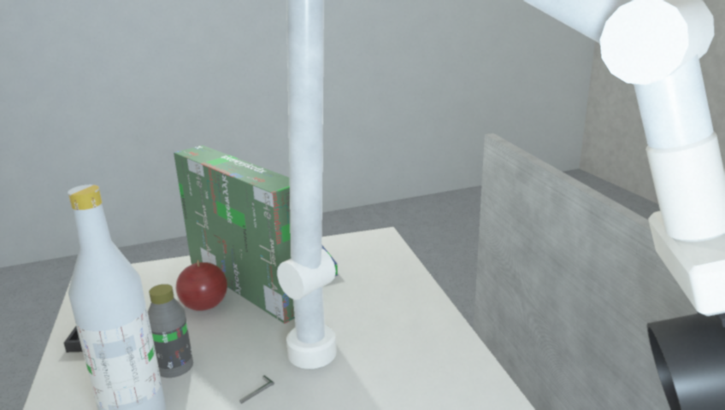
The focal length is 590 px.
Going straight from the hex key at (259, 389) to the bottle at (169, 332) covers 14.0 cm.
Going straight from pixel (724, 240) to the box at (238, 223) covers 68.3 cm.
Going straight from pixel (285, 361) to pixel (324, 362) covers 5.9 cm.
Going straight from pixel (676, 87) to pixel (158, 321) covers 64.7 cm.
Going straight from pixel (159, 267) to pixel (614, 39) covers 91.6 cm.
